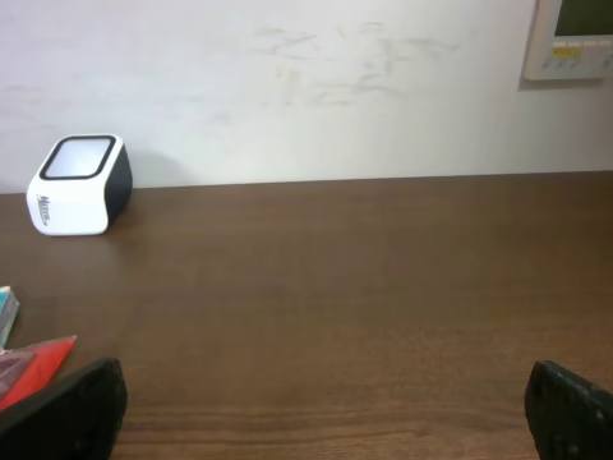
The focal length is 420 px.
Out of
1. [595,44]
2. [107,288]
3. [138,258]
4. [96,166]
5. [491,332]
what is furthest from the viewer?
[595,44]

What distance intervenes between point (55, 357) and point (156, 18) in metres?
0.42

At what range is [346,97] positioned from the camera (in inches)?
22.90

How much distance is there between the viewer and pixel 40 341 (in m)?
0.35

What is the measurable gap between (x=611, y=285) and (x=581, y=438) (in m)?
0.41

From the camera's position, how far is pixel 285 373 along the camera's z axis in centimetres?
31.4

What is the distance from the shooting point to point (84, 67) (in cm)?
55.1

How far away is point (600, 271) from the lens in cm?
41.4

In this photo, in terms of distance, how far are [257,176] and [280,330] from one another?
330 mm

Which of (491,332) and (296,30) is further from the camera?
(296,30)

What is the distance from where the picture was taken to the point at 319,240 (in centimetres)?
48.3

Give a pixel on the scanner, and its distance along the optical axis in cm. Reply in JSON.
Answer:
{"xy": [79, 185], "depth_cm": 48.8}

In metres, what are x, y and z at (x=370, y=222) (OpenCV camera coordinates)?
(0.081, -0.009, 0.516)

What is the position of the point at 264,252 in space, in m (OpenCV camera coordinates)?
(-0.045, 0.025, 0.464)

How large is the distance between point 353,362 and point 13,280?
0.36 meters

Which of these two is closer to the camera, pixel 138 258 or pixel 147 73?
pixel 138 258

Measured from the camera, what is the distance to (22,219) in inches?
21.88

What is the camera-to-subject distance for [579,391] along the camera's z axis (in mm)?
74
